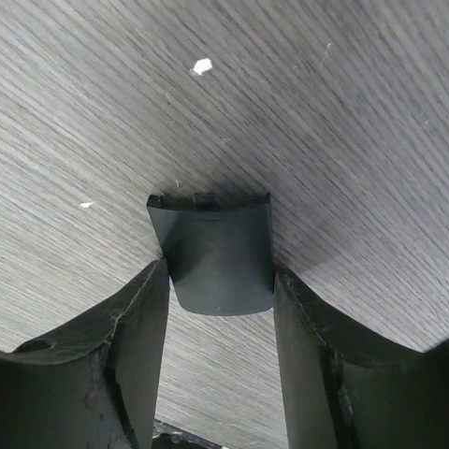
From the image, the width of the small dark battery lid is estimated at 4 centimetres.
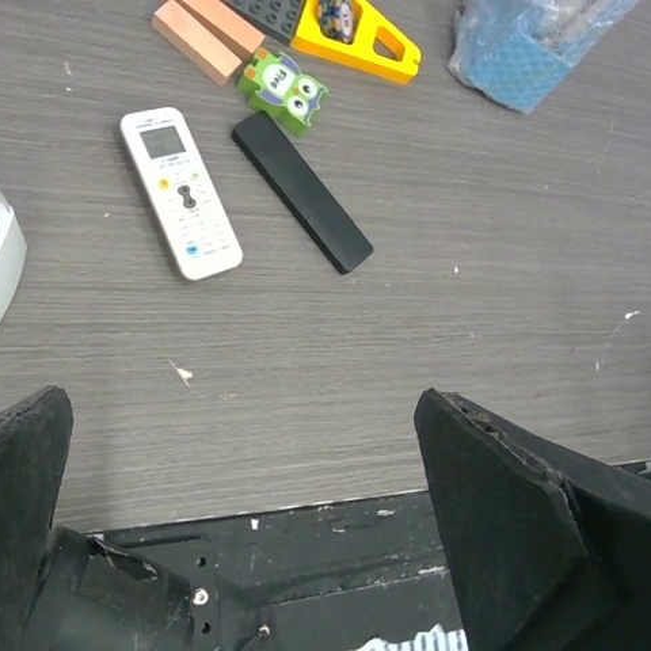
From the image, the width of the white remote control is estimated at 5 centimetres.
